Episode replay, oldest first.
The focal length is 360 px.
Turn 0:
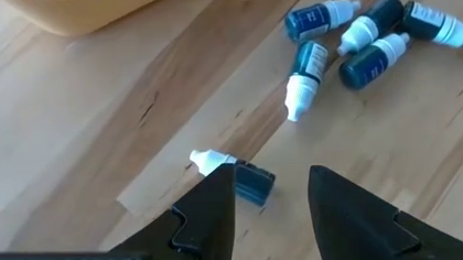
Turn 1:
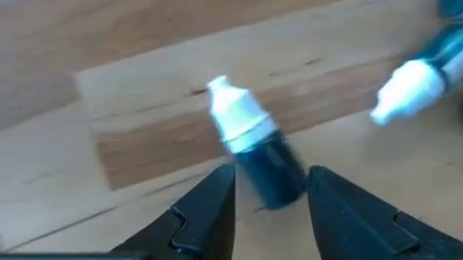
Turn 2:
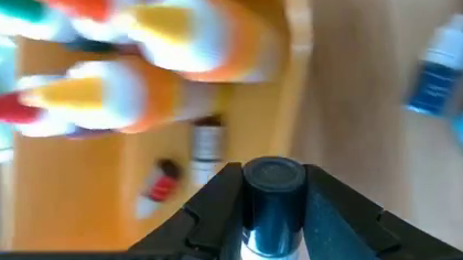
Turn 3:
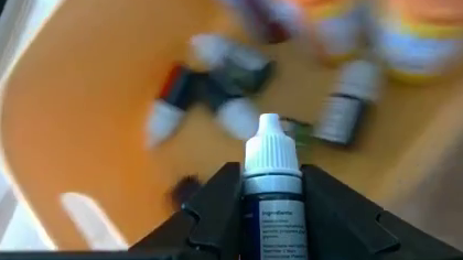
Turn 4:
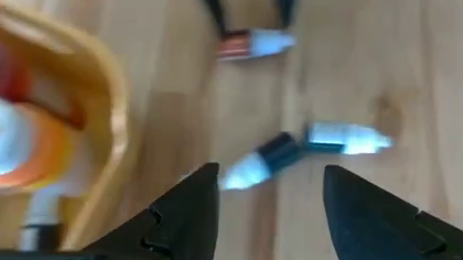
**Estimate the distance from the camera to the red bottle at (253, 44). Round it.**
It's about 22 cm away.

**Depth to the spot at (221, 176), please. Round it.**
Maybe 22 cm.

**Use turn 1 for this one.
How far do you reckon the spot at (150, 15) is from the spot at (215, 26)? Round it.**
About 2 cm, straight-line.

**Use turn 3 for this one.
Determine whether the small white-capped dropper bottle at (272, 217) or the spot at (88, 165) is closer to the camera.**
The small white-capped dropper bottle at (272, 217) is in front.

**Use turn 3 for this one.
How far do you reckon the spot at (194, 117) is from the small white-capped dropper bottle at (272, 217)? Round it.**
Estimated: 12 cm.

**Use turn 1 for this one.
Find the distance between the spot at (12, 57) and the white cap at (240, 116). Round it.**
Looks like 8 cm.

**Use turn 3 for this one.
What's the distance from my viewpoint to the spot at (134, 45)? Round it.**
Approximately 18 cm.

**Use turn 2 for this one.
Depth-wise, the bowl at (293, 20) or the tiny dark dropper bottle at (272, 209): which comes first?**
the tiny dark dropper bottle

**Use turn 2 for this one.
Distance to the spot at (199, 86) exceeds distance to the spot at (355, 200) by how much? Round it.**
Something like 10 cm.

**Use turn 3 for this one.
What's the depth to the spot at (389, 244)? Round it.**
Around 6 cm.

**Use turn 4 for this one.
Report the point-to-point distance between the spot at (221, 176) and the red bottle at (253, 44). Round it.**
I get 8 cm.

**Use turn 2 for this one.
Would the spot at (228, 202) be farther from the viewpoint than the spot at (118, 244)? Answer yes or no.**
No

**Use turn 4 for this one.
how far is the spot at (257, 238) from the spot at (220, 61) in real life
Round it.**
Best guess: 11 cm.

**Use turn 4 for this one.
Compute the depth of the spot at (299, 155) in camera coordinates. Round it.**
20 cm, roughly.

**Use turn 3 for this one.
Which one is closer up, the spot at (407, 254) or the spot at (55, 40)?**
Closer: the spot at (407, 254)

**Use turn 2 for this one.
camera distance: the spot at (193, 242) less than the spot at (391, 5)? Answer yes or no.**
Yes

